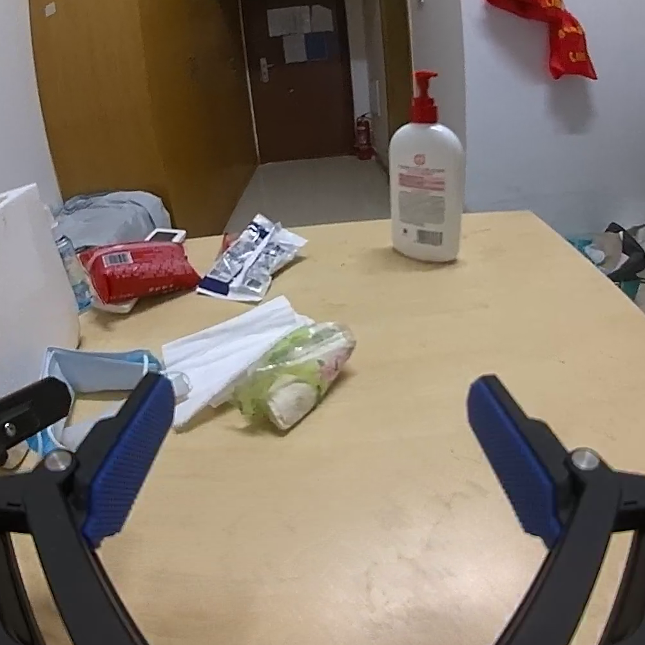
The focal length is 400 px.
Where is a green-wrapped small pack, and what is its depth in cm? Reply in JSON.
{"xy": [292, 377], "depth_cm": 24.6}
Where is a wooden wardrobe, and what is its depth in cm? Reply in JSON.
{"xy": [134, 8], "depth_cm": 124.4}
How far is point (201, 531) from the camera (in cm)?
17.8
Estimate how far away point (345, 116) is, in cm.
389.1
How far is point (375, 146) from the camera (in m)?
3.668
